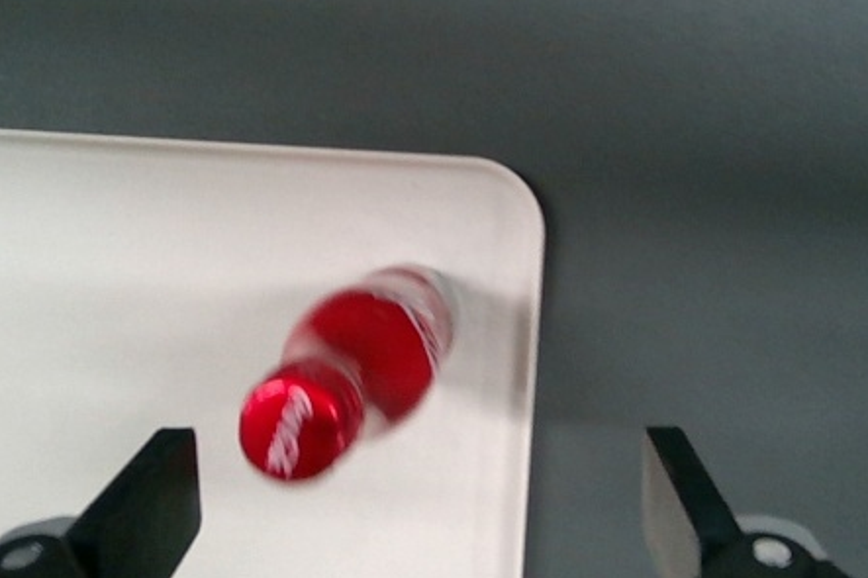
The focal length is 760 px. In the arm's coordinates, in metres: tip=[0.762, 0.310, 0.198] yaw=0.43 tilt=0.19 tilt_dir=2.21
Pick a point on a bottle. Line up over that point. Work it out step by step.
Bottle: at (353, 377)
Spot straight below the gripper: (460, 318)
Offset right in the image ~ -0.025 m
Offset up in the image ~ 0.000 m
Image right, in the arm's axes = (cos(yaw), sin(yaw)) = (cos(0.43), sin(0.43)) = (0.909, 0.417)
Image up, in the arm's axes = (-sin(yaw), cos(yaw)) = (-0.417, 0.909)
Move = offset right * image right + offset up * image up = -0.025 * (0.909, 0.417) + 0.000 * (-0.417, 0.909) = (-0.023, -0.010) m
New position = tip + move = (0.762, 0.310) + (-0.023, -0.010) = (0.739, 0.300) m
Length of the move = sqrt((-0.023)**2 + (-0.010)**2) = 0.025 m
Lined up already (within 0.02 m)? 0.025 >= 0.02, so no
